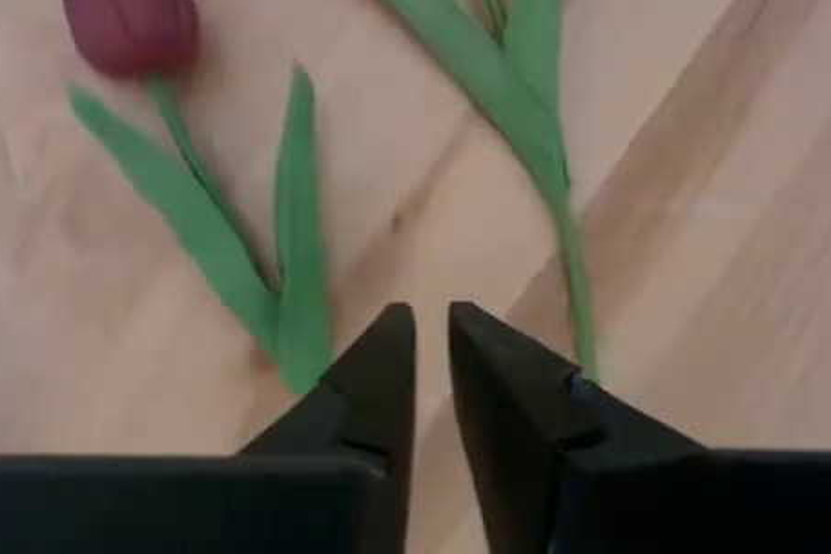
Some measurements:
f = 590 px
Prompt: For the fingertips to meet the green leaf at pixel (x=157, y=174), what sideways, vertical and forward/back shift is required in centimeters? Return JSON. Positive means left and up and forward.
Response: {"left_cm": 7.4, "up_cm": 1.2, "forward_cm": 7.4}

